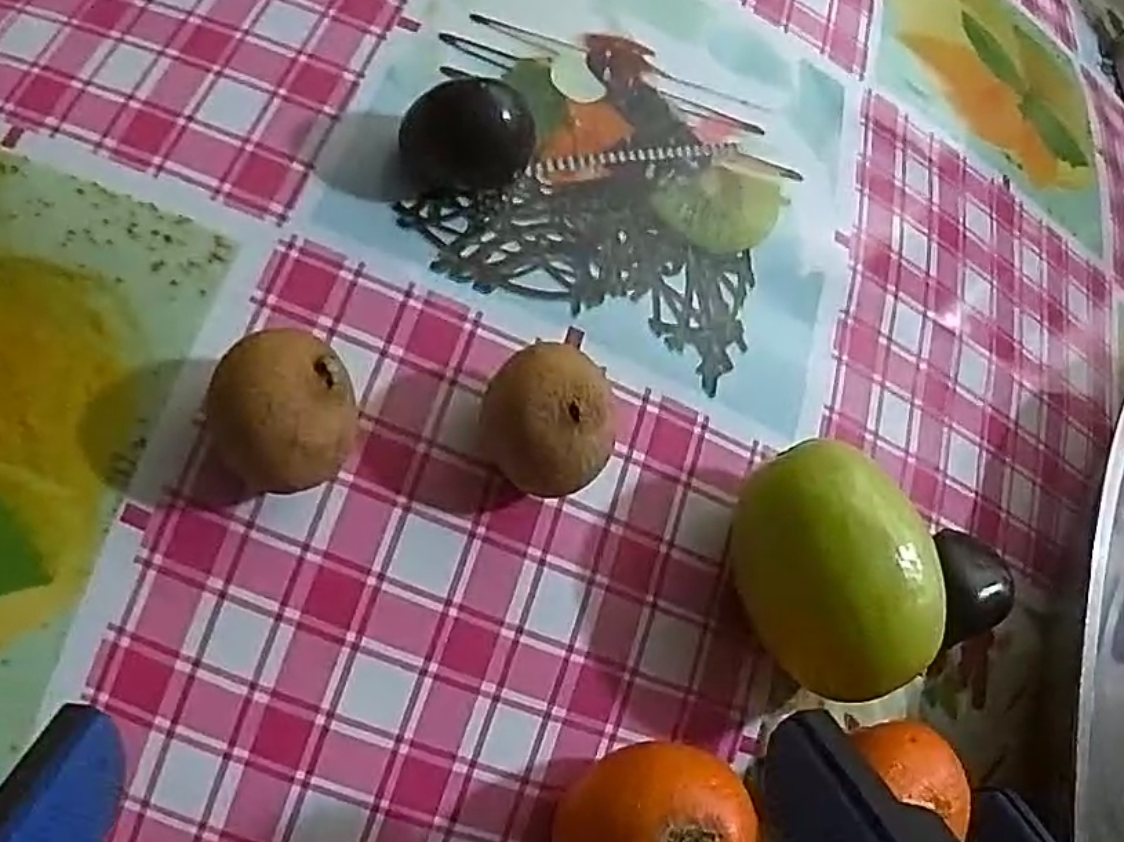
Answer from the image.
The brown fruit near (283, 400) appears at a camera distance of 12.9 cm.
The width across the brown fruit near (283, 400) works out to 2.4 cm.
